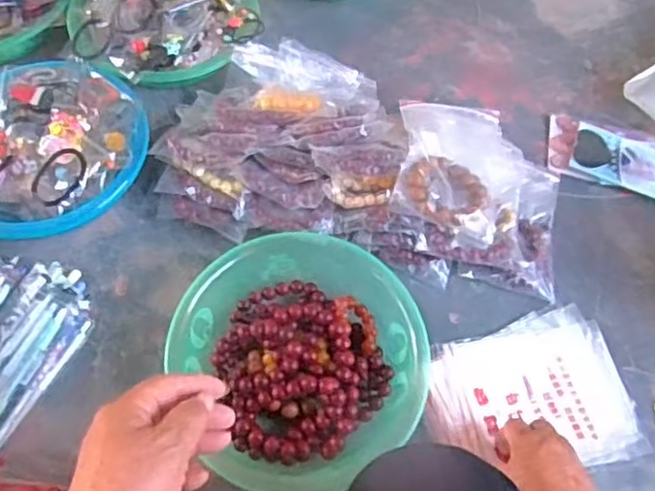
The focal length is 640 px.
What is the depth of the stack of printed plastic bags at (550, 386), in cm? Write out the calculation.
Opposite edges: (425, 418), (638, 418)
Physical span: about 21.3 cm
Apparent span = 638 - 425 = 213 px
Depth = focal length * physical span / apparent span = 640 * 21.3 / 213 = 64.0 cm
